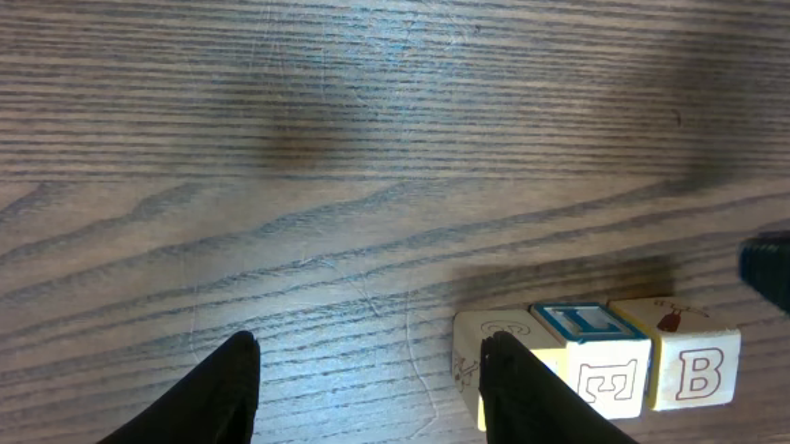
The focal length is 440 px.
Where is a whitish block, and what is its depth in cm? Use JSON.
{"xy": [696, 341], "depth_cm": 15.1}
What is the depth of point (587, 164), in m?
0.165
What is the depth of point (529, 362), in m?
0.077
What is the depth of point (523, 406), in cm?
7.2
